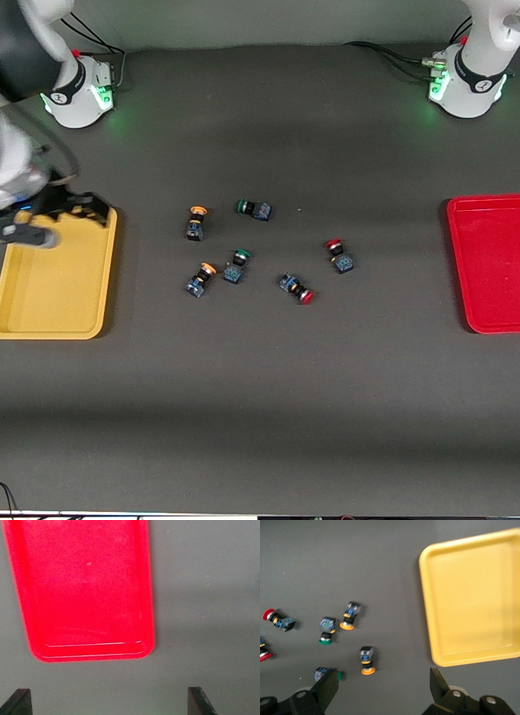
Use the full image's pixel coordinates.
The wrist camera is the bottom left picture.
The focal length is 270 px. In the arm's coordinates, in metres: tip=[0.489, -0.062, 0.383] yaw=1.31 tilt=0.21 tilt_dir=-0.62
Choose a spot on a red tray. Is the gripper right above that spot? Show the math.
Red tray: at (80, 573)
Where the gripper would land: (136, 581)
Error right in the image ≈ -0.110 m
Error up in the image ≈ 0.017 m
Image right, in the arm's axes = (cos(yaw), sin(yaw)) = (cos(1.31), sin(1.31)) = (0.258, 0.966)
Image up, in the arm's axes = (-sin(yaw), cos(yaw)) = (-0.966, 0.258)
Move = error right * image right + error up * image up = -0.110 * (0.258, 0.966) + 0.017 * (-0.966, 0.258) = (-0.045, -0.102) m
Target = tip + move = (0.489, -0.062) + (-0.045, -0.102) = (0.444, -0.164) m
Distance to move = sqrt((-0.045)^2 + (-0.102)^2) = 0.111 m
Lined up (within 0.02 m)? 0.111 >= 0.02, so no
